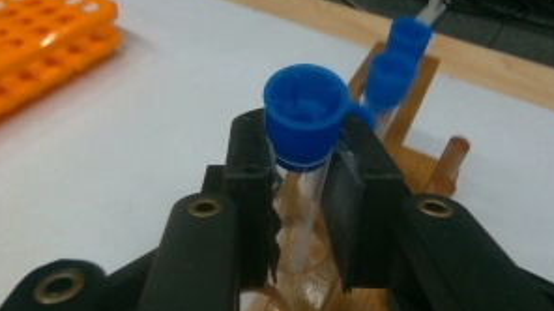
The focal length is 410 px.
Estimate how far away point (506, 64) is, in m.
0.389
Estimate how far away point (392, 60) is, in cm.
14.5
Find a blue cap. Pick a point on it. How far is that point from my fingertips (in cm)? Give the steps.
Where the fingertips would meet: at (287, 146), depth ≈ 11.2 cm
Blue cap: at (307, 100), depth ≈ 7.2 cm
Forward = object depth - fingertip depth = 7.2 - 11.2 = -4.0 cm
Right of the fingertips ≈ 0.0 cm
Down from the fingertips ≈ -1.1 cm
Straight-line distance = √(forward² + right² + down²) = √((-4.0)² + 0.0² + (-1.1)²) = 4.1 cm
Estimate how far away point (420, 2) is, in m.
1.733
